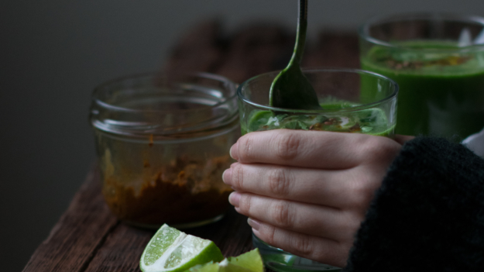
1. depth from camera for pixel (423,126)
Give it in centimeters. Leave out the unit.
67.9
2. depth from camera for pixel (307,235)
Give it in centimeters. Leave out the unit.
52.8
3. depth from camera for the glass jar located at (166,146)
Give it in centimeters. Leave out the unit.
60.4
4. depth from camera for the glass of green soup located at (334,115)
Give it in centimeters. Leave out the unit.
52.7
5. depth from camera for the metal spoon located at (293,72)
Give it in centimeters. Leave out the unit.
56.7
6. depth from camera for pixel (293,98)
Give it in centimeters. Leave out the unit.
56.8
